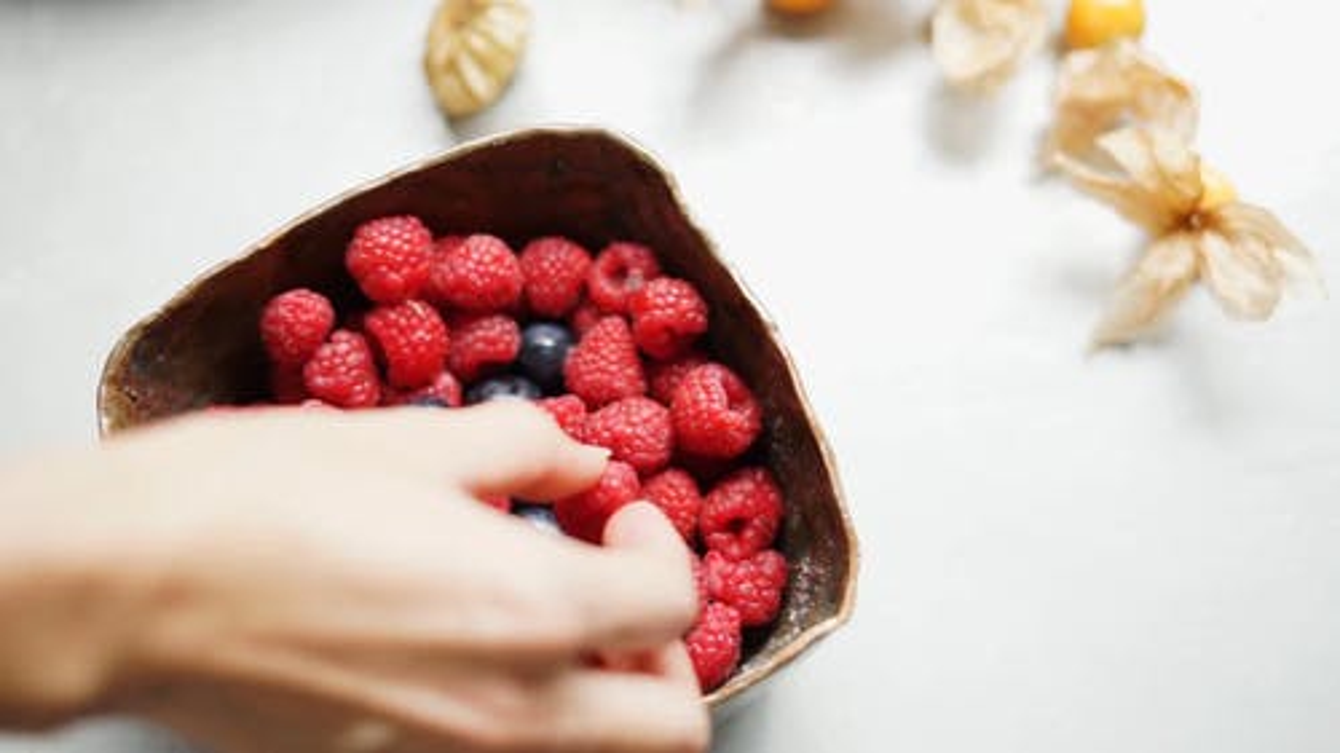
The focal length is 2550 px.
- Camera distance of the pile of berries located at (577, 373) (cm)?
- approx. 62.0 centimetres
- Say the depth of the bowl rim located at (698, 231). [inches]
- approx. 23.6 inches
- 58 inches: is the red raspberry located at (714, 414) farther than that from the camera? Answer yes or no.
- no
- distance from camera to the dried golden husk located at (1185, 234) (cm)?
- approx. 66.6 centimetres
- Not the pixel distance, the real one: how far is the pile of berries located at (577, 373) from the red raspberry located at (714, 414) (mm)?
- approx. 40 millimetres
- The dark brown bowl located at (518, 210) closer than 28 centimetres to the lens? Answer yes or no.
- no
